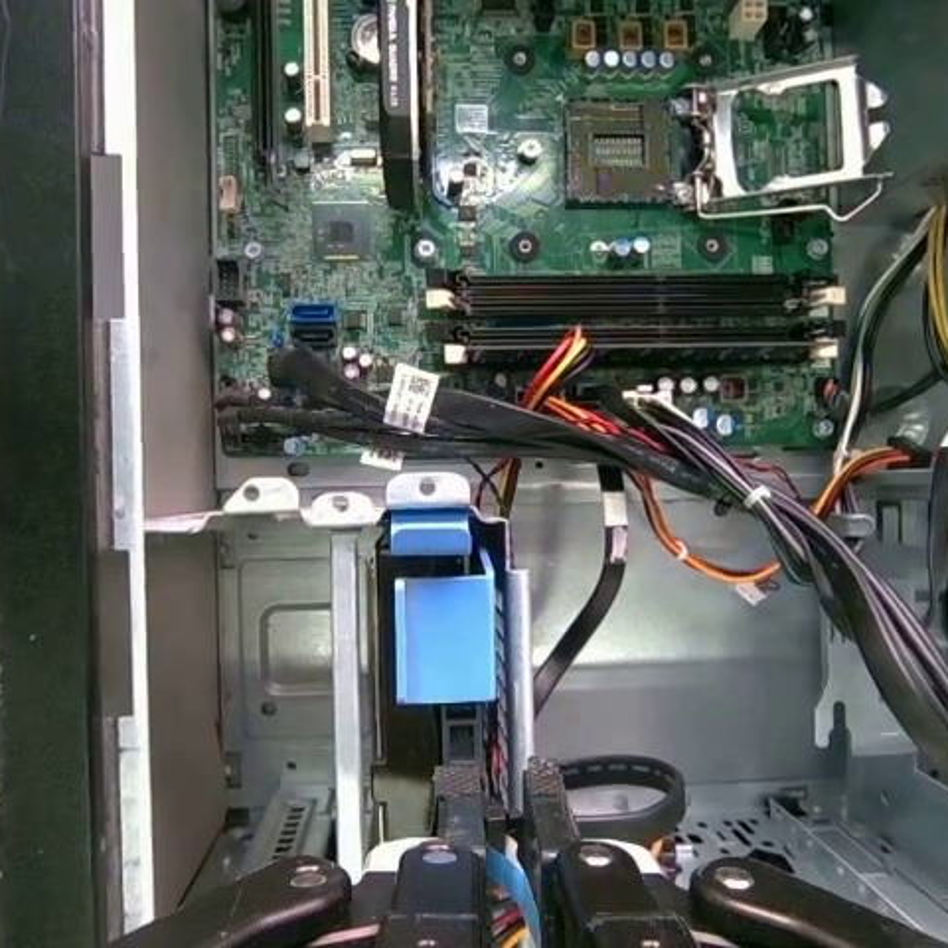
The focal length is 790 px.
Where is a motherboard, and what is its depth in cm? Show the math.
Pixel: (457, 178)
Edges: (216, 224), (830, 224)
Size in pixels = 830 - 216 = 614 px
True size ≈ 24.3 cm
Depth = focal length · true size / size in pixels = 790 · 24.3 / 614 = 31.3 cm
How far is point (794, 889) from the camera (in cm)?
10.0
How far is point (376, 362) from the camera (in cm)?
30.3
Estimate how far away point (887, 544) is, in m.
0.27
